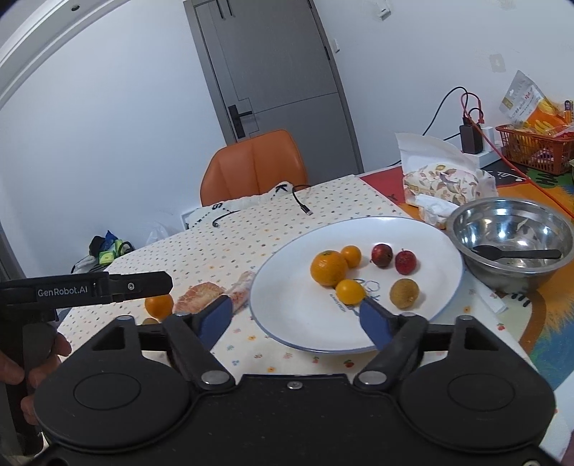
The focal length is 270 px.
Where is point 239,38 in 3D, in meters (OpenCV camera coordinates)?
(-0.377, -1.348, 1.426)

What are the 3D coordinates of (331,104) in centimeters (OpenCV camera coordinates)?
(25.3, -92.2, 170.9)

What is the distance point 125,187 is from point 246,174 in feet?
4.038

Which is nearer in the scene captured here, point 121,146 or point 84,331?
point 84,331

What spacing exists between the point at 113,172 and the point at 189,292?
186.1 centimetres

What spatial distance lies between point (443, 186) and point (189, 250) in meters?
0.480

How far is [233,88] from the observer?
156.8 cm

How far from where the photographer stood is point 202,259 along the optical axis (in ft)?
1.518

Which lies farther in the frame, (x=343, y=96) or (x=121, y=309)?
(x=343, y=96)

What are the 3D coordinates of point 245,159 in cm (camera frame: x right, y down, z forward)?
(-20.4, -31.7, 106.4)

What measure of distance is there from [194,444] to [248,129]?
1848 mm

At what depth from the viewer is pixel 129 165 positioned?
163.2 cm

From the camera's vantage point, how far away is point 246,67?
1.524m

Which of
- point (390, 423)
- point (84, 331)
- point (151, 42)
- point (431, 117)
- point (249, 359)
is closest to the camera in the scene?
point (390, 423)

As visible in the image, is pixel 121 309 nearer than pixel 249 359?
No

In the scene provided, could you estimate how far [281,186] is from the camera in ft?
3.116

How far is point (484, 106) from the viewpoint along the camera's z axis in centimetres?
59.4

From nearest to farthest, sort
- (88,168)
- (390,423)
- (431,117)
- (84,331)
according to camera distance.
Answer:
(390,423), (84,331), (431,117), (88,168)

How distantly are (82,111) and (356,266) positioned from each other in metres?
2.243

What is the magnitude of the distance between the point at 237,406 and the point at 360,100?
5.748 ft

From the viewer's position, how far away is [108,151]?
5.107 feet

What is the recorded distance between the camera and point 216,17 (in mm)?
1326

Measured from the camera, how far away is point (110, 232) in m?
1.774
